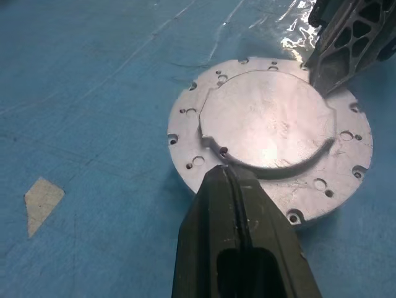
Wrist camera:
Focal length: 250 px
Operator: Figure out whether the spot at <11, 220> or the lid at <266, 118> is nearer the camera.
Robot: the lid at <266, 118>
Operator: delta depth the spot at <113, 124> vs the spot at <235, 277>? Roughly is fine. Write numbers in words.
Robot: twelve centimetres
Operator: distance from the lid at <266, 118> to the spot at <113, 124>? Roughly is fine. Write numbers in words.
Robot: eleven centimetres
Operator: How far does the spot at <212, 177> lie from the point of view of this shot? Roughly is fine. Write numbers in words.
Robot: nine centimetres
